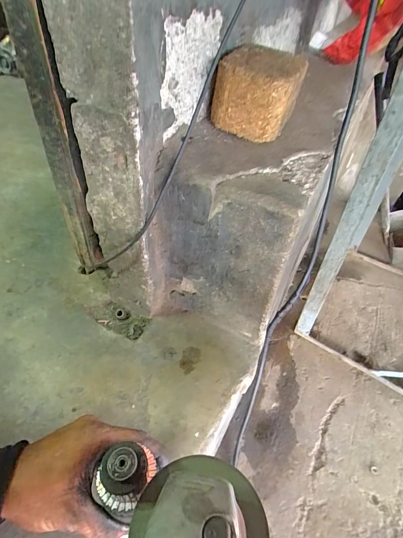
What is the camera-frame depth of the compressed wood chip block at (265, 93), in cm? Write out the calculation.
Edges: (266, 46), (246, 140)
Actual size across the view ≈ 13.6 cm
Apparent size = sqrt((266 - 246)^2 + (140 - 46)^2) = 96 px
Focal length ≈ 310 px
Distance from the camera = focal length * actual size / apparent size = 310 * 13.6 / 96 = 43.9 cm
